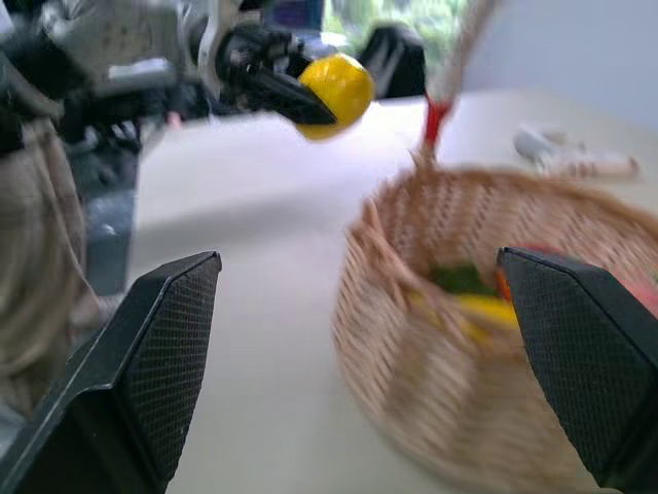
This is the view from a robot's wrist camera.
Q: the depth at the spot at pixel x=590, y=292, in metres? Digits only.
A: 0.070
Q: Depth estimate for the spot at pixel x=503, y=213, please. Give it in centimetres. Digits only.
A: 30.6
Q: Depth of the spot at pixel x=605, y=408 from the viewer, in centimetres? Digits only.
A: 6.6
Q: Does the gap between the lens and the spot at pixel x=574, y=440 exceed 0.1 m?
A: no
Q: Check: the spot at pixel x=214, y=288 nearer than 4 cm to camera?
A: no
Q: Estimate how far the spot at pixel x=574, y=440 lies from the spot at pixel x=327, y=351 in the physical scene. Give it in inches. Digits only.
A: 8.2
